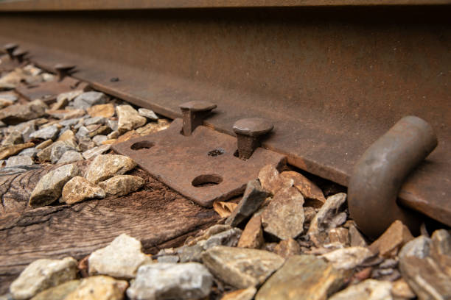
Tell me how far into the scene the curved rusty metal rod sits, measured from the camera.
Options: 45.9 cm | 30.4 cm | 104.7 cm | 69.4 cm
45.9 cm
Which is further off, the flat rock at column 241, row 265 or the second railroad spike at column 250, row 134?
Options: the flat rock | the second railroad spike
the second railroad spike
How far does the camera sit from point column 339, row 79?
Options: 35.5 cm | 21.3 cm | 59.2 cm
59.2 cm
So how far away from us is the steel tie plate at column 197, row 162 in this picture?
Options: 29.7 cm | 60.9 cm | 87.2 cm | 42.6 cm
60.9 cm
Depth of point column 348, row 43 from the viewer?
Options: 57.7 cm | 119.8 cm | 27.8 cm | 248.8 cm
57.7 cm
